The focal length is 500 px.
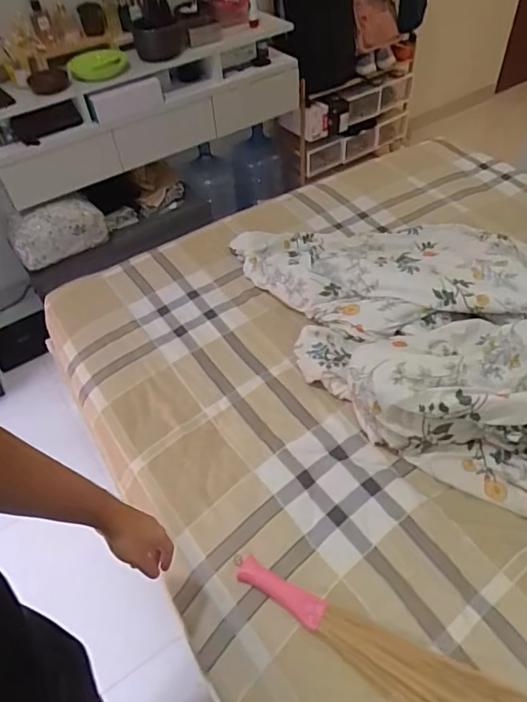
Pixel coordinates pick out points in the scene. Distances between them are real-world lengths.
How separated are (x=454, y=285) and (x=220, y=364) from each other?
1.862 feet

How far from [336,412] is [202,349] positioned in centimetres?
36.5

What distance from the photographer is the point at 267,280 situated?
132.5 centimetres

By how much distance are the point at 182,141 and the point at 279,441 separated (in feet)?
3.889

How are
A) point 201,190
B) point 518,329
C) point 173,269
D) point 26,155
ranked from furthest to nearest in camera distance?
1. point 201,190
2. point 26,155
3. point 173,269
4. point 518,329

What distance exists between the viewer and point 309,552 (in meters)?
0.905

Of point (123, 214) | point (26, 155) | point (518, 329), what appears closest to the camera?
point (518, 329)

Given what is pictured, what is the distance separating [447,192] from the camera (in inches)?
62.54

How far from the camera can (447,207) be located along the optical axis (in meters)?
1.573

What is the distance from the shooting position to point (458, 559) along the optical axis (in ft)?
2.891

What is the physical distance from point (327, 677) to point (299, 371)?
1.975 feet

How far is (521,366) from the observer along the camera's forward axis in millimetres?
957

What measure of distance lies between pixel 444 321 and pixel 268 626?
720 millimetres

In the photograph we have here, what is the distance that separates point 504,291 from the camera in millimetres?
1090

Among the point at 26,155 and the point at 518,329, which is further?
the point at 26,155

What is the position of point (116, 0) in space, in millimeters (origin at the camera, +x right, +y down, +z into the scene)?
(-483, -1154, 1654)

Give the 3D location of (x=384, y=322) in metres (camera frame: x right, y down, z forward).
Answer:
(0.273, -0.064, 1.132)

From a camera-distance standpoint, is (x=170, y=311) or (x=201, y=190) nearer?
(x=170, y=311)

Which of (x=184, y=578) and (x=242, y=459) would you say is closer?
(x=184, y=578)

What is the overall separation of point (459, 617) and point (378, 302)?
2.108 ft

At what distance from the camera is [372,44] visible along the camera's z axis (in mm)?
2137

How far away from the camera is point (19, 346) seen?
190.4 centimetres

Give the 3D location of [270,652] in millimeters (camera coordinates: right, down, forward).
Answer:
(11, 480, 800)
